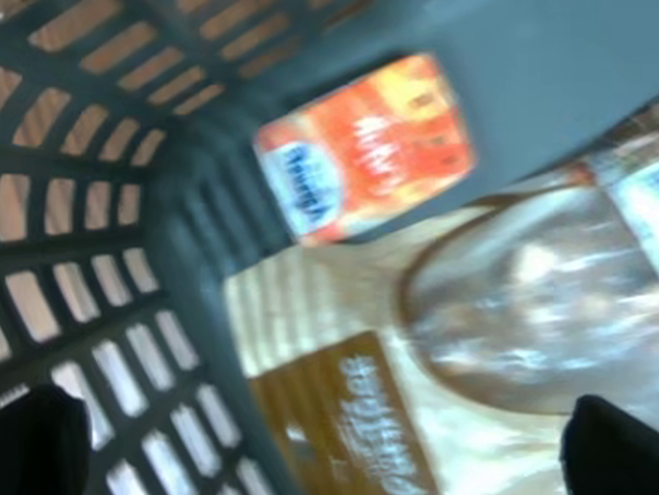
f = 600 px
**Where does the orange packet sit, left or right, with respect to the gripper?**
right

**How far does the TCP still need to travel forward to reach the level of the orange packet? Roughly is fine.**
16 centimeters

